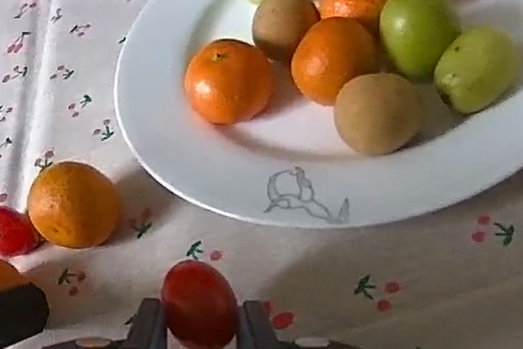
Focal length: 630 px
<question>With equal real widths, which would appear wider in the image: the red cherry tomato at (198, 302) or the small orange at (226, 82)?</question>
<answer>the red cherry tomato</answer>
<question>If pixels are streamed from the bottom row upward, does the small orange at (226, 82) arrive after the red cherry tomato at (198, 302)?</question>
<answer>yes</answer>
